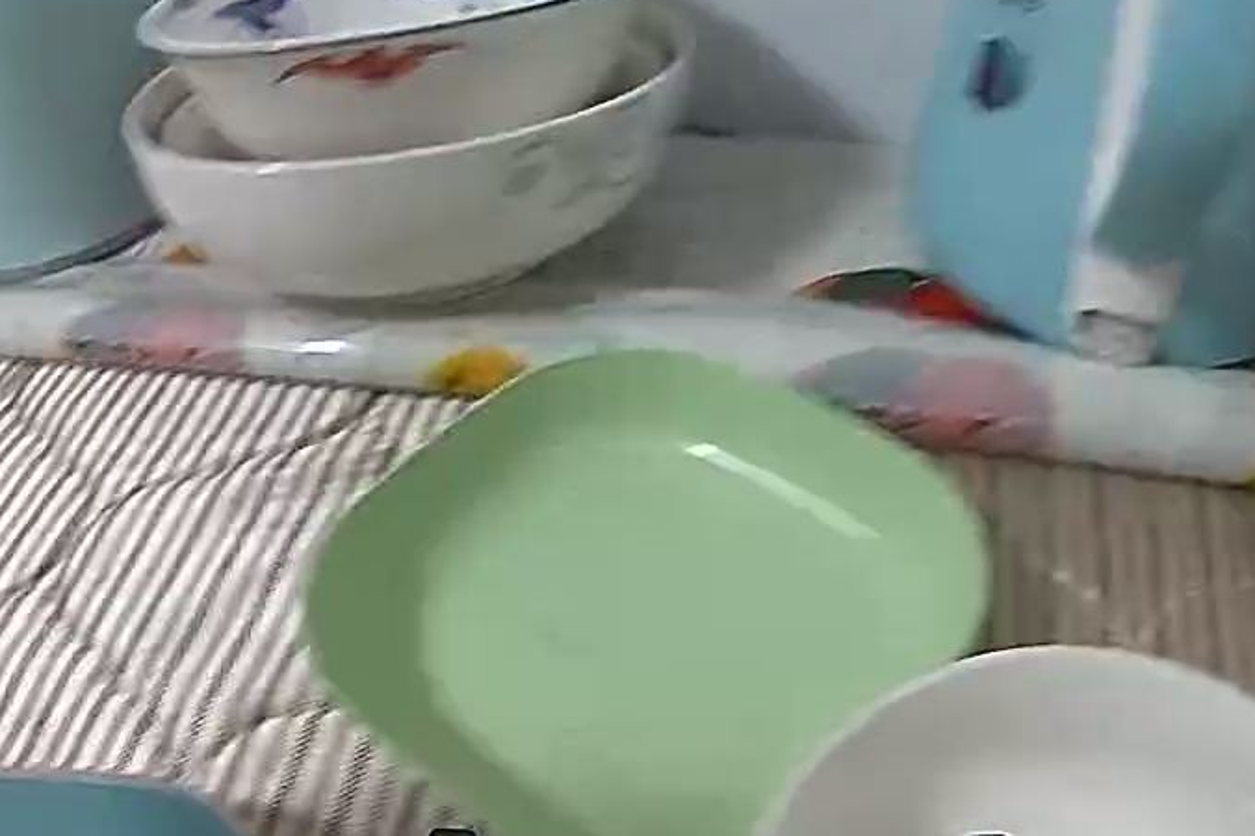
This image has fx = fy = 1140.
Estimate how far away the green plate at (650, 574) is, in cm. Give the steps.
Actual size ~ 13.7 cm
Opposite edges: (442, 789), (831, 408)
Size in pixels = sqrt((831 - 442)**2 + (789 - 408)**2) = 545 px
Depth = focal length * actual size / size in pixels = 1140 * 13.7 / 545 = 28.7 cm
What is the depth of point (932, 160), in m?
0.353
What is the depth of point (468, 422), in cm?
29.2
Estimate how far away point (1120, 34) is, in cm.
27.1
